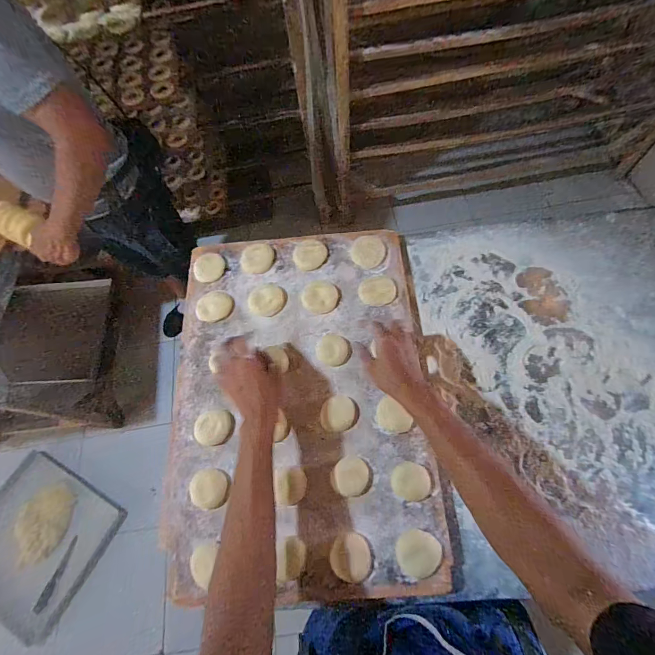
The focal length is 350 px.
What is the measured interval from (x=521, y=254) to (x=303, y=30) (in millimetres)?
1002

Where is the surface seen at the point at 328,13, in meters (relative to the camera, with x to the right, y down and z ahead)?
(0.002, -0.930, 1.037)

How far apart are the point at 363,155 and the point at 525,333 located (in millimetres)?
1099

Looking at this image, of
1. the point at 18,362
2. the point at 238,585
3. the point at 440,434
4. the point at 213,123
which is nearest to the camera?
the point at 238,585

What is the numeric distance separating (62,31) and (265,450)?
4.164 feet

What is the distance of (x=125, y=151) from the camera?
87.4 cm

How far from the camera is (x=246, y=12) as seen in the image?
128.0 cm

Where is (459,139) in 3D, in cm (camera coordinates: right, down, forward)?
(51.1, -72.6, 134.9)

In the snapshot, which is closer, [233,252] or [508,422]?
[508,422]

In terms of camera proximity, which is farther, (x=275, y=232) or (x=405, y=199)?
(x=275, y=232)

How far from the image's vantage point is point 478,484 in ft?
1.365

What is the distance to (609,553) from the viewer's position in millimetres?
497

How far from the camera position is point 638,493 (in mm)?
528

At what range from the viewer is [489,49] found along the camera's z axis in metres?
1.069

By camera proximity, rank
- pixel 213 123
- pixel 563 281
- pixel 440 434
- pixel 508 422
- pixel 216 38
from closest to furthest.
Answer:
1. pixel 440 434
2. pixel 508 422
3. pixel 563 281
4. pixel 216 38
5. pixel 213 123

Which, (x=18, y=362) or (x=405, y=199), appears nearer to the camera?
(x=18, y=362)

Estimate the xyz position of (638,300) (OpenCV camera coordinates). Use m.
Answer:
(0.569, -0.050, 0.640)

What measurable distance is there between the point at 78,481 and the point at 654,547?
1.814m

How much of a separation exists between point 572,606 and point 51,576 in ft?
5.957

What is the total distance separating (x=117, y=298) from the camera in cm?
144.5

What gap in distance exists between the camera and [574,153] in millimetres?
1081

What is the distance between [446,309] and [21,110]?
2.792 feet

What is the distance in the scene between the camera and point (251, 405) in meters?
0.476
